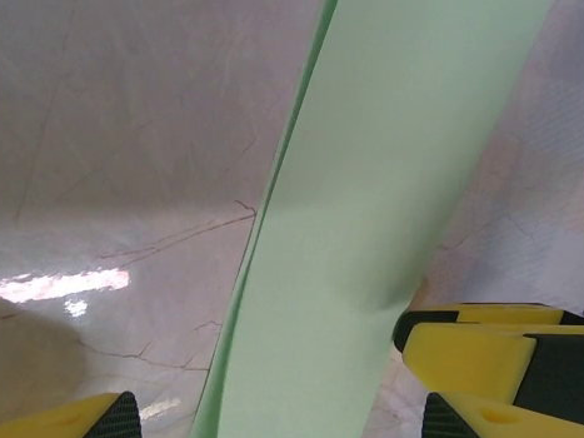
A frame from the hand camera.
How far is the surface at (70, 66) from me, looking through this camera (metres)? 0.071 metres
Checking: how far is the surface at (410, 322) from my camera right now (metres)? 0.189 metres
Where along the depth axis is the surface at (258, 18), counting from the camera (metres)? 0.092 metres
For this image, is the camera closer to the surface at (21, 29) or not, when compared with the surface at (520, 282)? yep
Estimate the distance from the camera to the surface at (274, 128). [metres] 0.106 metres
